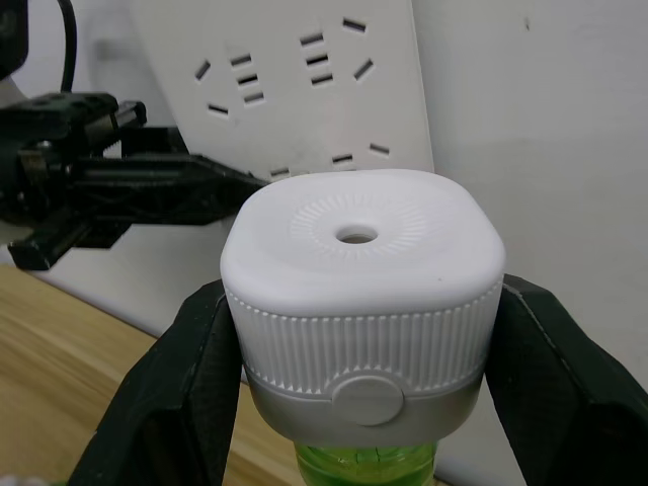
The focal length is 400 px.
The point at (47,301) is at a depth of 18.5 inches.
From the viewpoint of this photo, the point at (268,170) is 6.3 inches away.
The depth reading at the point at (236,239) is 3.2 inches.
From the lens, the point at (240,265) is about 2.9 inches away.
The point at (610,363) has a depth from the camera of 2.4 inches.
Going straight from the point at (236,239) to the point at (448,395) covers 2.1 inches.
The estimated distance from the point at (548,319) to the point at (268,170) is 4.6 inches.
